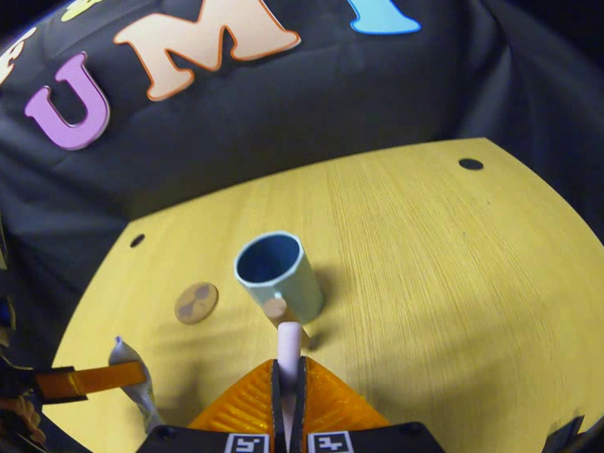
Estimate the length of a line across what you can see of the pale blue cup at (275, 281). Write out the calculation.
True size ≈ 6.4 cm
Endpoints: (250, 293), (310, 267)
Size in pixels = √((310 - 250)² + (293 - 267)²) = 65 px
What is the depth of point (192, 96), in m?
0.460
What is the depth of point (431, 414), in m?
0.165
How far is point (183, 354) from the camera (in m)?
0.320
